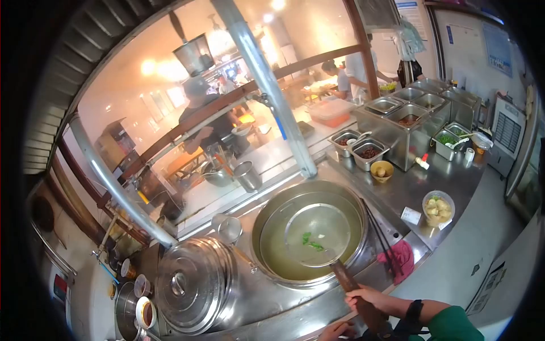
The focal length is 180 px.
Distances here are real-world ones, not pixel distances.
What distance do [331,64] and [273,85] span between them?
2.122 meters

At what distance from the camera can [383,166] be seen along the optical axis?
734 mm

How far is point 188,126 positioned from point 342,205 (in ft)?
2.761

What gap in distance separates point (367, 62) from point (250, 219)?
1326 mm

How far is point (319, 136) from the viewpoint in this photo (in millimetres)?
1201

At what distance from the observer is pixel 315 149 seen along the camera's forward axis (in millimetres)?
1131

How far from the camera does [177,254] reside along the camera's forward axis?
74.0 centimetres

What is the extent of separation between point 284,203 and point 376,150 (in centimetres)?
56.3

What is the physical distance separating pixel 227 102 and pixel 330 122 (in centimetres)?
74.6

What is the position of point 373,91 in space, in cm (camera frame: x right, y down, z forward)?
(65.2, -65.1, 109.6)

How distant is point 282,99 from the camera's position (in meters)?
0.735

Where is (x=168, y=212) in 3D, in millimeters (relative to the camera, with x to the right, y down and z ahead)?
(-845, 246, 1024)

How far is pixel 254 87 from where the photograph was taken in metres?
0.779

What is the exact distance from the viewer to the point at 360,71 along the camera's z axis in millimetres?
1505

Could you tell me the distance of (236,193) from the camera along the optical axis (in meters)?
1.128

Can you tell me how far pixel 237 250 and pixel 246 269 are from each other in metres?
0.121

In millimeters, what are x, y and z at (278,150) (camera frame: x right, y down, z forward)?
(-73, -233, 1522)

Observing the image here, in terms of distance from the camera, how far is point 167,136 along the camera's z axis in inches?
28.43
